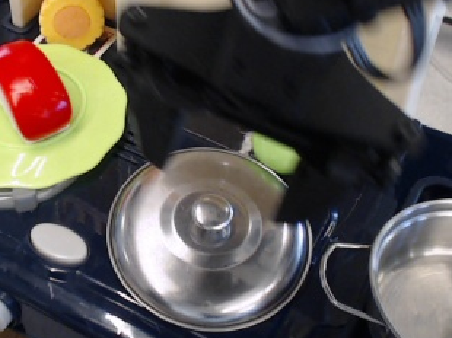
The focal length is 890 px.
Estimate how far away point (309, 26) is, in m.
0.23
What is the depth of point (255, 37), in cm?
25.1
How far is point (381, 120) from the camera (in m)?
0.28
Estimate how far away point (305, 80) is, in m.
0.26
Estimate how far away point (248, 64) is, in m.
0.26
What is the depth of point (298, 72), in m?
0.26
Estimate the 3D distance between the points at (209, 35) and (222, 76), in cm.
1.9
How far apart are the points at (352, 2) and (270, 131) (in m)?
0.08
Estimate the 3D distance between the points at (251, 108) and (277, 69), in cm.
2.1
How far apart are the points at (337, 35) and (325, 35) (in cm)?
0.3
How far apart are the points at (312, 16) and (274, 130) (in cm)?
7.2
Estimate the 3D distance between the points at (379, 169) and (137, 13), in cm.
9.3
